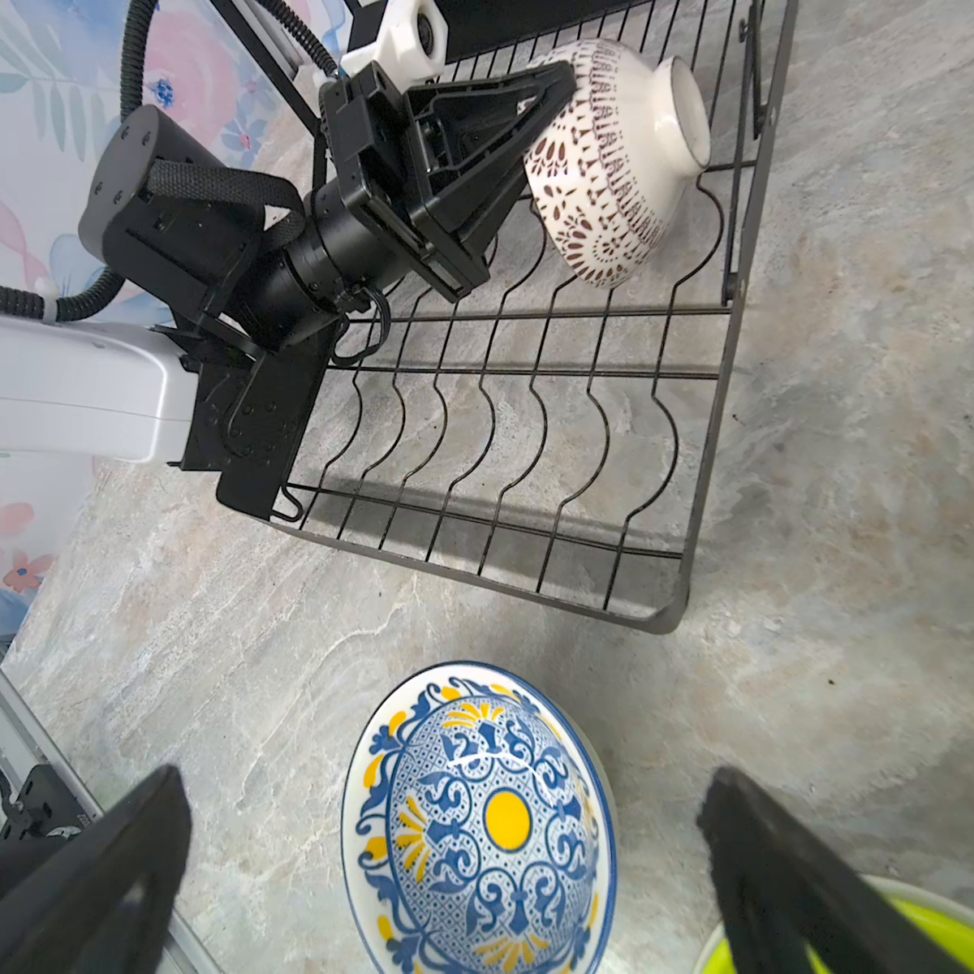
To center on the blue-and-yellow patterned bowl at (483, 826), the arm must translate right.
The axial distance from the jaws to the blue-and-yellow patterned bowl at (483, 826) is 10.3 cm.
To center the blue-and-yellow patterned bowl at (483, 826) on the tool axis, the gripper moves 1.4 cm to the right and 16.4 cm down.
